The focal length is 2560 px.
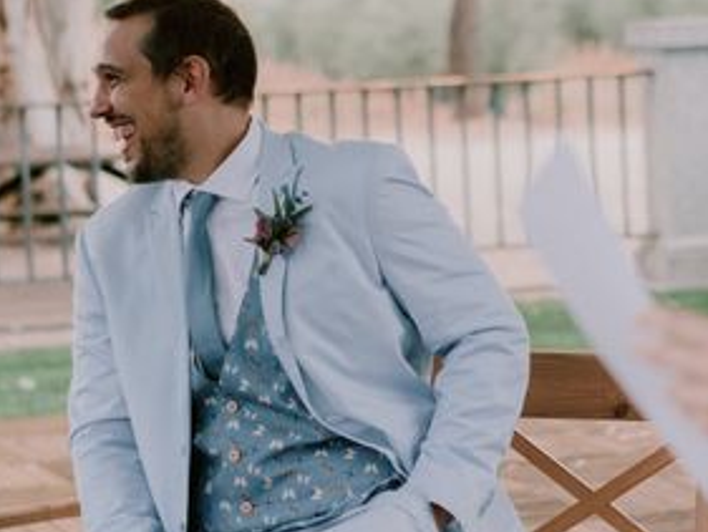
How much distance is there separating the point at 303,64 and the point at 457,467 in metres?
31.9

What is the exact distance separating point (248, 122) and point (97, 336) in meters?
0.47

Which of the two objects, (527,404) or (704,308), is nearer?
(527,404)

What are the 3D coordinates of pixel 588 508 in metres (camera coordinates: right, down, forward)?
(0.46, 0.47, 4.98)

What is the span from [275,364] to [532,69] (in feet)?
106

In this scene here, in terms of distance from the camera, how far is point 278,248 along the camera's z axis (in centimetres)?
443

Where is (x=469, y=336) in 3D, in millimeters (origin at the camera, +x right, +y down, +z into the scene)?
(202, 123, 4459)

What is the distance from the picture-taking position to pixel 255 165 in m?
4.59

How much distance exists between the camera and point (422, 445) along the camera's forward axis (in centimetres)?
440

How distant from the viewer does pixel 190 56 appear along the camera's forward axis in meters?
4.55

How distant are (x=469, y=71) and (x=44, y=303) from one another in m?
21.4

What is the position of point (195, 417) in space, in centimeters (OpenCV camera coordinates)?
(-27, 26, 446)

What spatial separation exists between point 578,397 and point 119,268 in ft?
3.20

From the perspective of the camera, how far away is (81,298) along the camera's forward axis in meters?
4.68

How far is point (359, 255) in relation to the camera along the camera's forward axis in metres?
4.48

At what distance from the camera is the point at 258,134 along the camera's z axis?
4639 mm

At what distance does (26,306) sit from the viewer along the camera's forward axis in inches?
545

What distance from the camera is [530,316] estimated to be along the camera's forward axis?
13.4m

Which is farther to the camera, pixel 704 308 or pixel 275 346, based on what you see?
pixel 704 308

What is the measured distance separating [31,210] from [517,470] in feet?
18.4
